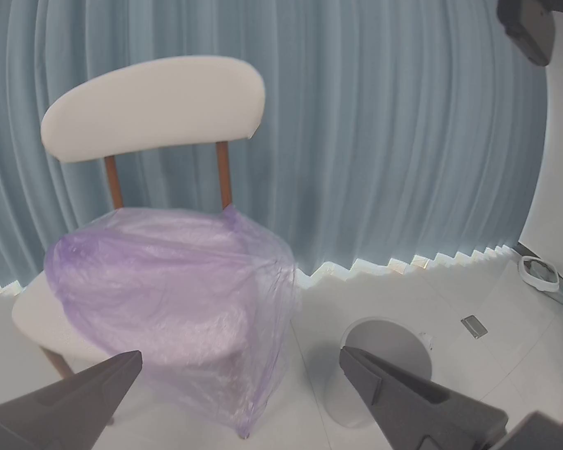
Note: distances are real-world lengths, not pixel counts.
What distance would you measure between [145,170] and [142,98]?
13.10 inches

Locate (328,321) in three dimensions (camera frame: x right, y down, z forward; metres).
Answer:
(0.189, 0.363, 0.776)

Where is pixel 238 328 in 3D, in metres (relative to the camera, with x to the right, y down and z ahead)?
(-0.044, 0.112, 0.212)

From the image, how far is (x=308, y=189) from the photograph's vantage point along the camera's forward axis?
2.823 ft

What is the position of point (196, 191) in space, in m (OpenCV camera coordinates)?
(-0.310, -0.127, 0.744)

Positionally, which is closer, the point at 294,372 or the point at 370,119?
the point at 294,372

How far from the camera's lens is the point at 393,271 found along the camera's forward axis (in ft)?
3.652

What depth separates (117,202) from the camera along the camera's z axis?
1.548ft

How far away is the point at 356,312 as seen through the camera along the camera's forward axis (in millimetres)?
827

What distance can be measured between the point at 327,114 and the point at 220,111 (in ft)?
1.453

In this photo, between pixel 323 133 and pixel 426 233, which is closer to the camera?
pixel 323 133

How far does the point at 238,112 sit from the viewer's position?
37.9 centimetres

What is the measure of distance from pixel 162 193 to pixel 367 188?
790 mm

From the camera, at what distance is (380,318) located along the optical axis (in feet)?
1.646

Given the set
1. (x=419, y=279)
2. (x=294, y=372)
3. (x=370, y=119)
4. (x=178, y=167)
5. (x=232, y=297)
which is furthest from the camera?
(x=419, y=279)

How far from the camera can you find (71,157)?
0.332m

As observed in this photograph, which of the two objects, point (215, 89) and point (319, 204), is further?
point (319, 204)

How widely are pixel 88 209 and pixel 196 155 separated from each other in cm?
46.5

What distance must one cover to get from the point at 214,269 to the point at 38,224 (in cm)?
93.6

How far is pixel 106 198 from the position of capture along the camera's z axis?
0.609 metres

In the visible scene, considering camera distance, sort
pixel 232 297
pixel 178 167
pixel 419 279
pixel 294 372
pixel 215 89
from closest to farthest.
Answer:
pixel 232 297, pixel 215 89, pixel 294 372, pixel 178 167, pixel 419 279

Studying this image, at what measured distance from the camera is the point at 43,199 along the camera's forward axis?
0.519m

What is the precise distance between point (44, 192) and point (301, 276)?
1203mm
